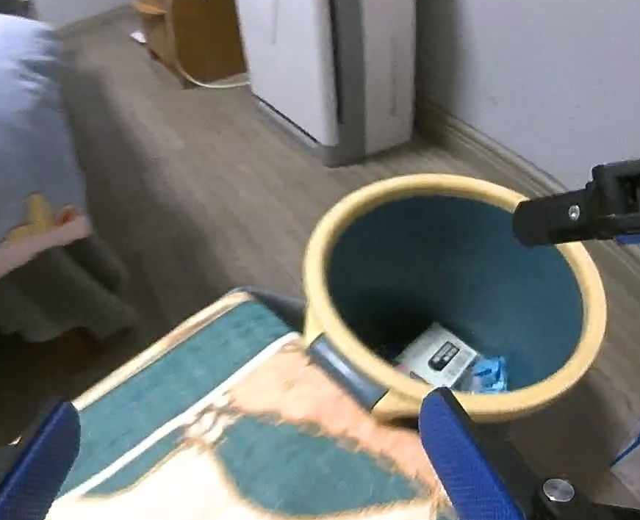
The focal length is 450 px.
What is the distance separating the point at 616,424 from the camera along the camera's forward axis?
0.503 meters

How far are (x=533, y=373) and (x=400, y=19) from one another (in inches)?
27.19

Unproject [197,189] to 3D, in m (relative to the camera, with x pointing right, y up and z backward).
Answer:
(-0.251, 0.148, -0.904)

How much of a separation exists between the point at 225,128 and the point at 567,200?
3.441 feet

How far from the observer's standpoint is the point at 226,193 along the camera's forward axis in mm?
890

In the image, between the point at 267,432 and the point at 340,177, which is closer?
the point at 267,432

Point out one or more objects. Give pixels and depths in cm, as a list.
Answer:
- patterned rug [289, 496]: 26.1 cm
- bin [594, 349]: 29.1 cm

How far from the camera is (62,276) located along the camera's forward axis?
47.5cm

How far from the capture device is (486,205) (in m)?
0.438

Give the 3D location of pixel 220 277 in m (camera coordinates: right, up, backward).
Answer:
(-0.161, -0.028, -0.724)

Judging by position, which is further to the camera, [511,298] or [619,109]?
[619,109]

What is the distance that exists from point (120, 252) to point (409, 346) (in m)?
0.549

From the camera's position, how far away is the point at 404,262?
0.491m

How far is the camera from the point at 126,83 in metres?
1.429

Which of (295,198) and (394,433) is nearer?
(394,433)

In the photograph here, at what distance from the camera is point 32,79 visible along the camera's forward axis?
13.05 inches

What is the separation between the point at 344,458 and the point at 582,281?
9.95 inches

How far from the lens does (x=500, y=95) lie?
0.795 meters
